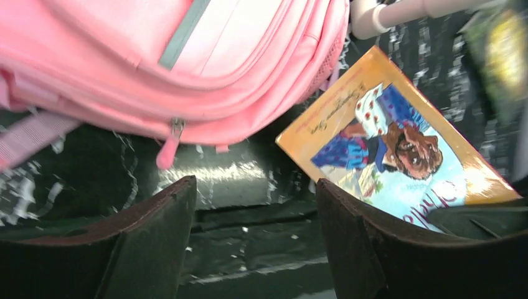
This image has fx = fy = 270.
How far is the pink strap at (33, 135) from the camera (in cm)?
23.8
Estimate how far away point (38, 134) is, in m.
0.251
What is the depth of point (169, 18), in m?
0.178
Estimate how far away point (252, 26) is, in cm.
20.3
